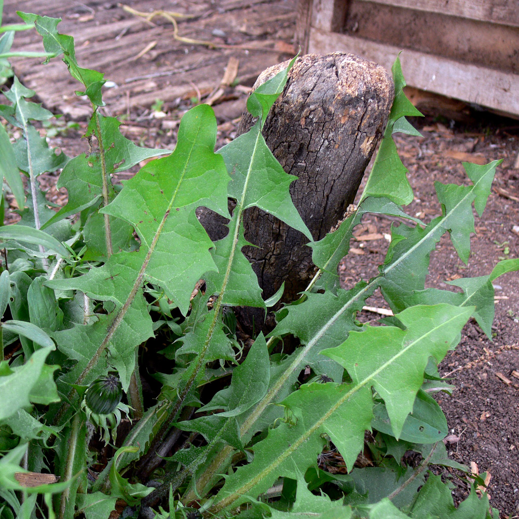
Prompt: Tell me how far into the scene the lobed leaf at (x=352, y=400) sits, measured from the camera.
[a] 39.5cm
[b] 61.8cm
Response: a

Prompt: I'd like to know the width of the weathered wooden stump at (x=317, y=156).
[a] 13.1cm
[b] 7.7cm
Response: b

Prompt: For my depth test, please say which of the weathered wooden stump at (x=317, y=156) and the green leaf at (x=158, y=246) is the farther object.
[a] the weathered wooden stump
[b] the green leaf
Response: a

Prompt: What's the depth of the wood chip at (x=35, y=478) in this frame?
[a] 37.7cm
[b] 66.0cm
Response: a

